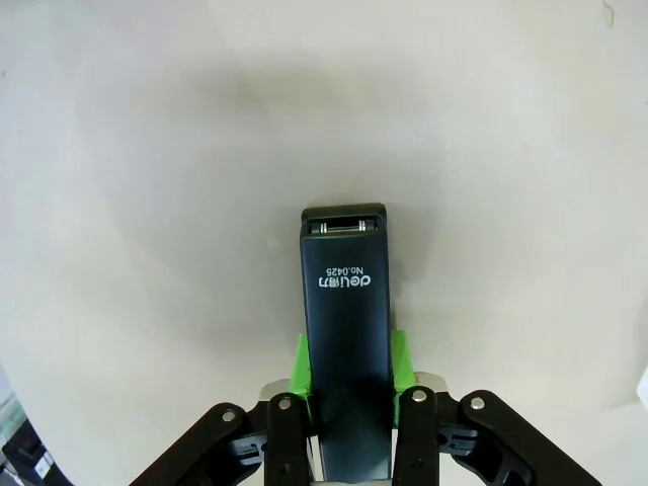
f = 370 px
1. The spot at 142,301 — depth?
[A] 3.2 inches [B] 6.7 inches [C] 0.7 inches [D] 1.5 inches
B
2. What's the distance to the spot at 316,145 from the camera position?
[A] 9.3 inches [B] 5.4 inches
B
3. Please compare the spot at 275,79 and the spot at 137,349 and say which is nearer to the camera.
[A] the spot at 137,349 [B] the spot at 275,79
B
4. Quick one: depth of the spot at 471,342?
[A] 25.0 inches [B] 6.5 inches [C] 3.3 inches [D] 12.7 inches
B
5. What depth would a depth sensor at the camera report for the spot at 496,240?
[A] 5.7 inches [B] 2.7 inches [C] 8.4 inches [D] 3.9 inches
A
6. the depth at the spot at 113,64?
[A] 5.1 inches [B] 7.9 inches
A
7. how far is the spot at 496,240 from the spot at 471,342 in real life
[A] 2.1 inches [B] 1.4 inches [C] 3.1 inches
A
